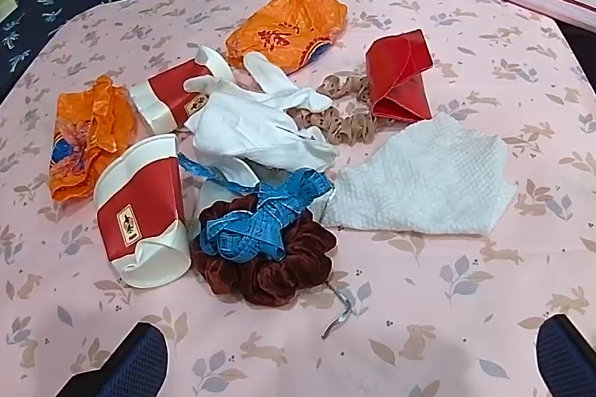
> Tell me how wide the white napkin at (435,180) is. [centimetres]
Maybe 11.3 cm.
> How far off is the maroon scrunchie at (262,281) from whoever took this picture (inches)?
Estimated at 10.4 in.
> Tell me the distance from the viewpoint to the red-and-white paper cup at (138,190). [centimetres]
Its depth is about 29.0 cm.
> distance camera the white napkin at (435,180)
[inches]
It's about 12.6 in away.
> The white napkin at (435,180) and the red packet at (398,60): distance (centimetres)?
The distance is about 10.4 cm.
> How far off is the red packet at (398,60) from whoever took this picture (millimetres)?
Roughly 351 mm.
